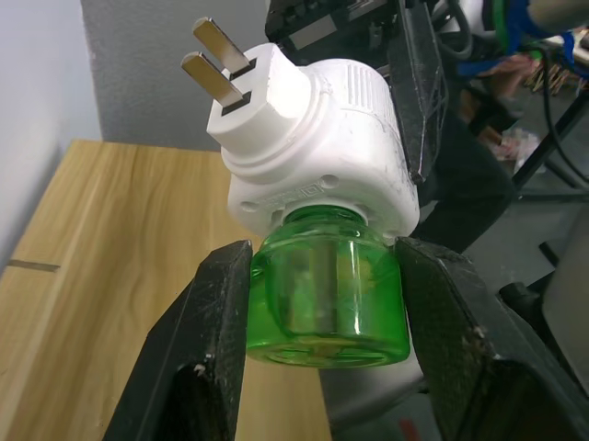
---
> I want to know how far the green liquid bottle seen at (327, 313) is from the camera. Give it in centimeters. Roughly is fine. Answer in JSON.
{"answer_cm": 8}
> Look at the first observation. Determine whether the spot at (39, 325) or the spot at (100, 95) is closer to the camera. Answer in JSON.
{"answer": "spot at (39, 325)"}
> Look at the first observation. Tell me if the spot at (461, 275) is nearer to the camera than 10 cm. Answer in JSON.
{"answer": true}
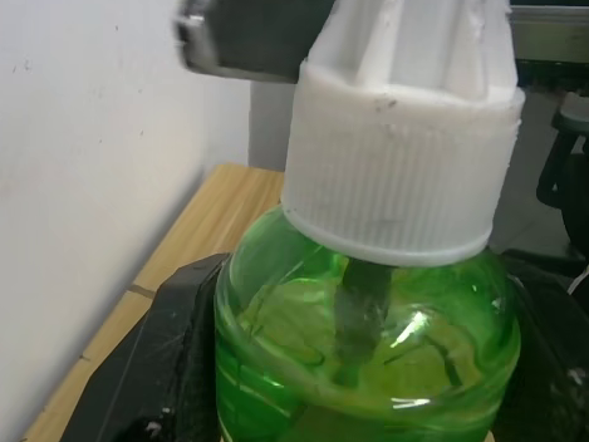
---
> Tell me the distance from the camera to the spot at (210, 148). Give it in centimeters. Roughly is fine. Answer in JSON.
{"answer_cm": 60}
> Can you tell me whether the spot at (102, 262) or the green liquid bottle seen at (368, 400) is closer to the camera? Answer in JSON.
{"answer": "green liquid bottle seen at (368, 400)"}
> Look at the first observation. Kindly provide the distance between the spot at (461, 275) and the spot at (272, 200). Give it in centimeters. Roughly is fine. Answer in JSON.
{"answer_cm": 5}
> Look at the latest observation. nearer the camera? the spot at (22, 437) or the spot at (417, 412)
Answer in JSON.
{"answer": "spot at (417, 412)"}
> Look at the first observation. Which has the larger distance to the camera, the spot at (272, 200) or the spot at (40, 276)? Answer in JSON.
{"answer": "spot at (40, 276)"}
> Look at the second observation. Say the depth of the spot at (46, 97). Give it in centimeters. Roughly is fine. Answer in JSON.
{"answer_cm": 29}
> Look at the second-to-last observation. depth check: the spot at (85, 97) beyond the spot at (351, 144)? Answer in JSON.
{"answer": true}
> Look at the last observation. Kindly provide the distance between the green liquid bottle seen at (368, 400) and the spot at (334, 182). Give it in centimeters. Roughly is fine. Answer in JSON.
{"answer_cm": 3}
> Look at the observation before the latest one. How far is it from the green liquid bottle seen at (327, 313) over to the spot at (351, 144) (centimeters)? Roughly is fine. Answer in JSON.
{"answer_cm": 4}
